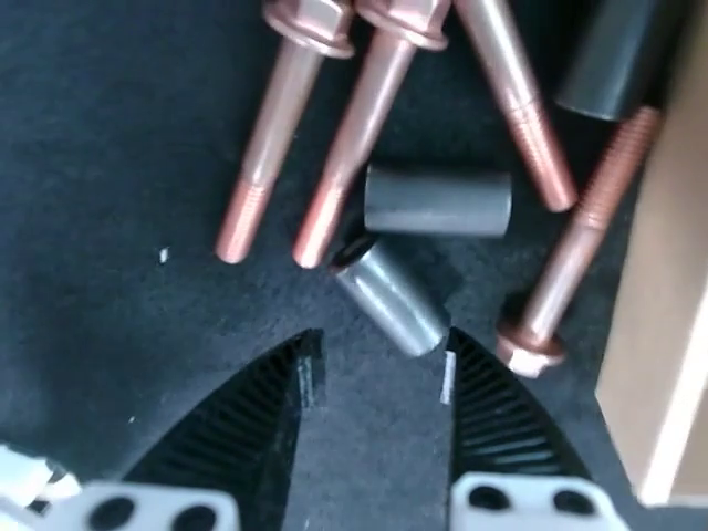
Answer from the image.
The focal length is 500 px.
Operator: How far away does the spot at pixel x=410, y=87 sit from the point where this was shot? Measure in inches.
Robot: Somewhere near 5.0 in.
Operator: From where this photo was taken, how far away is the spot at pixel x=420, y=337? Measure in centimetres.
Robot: It's about 14.8 cm away.
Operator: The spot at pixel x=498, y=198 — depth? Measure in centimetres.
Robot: The camera is 12.9 cm from the spot at pixel x=498, y=198.
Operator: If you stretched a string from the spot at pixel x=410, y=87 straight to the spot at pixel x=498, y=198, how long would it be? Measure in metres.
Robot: Just about 0.036 m.
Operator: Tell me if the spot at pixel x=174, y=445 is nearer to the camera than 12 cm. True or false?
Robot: true
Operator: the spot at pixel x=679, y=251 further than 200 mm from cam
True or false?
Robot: false
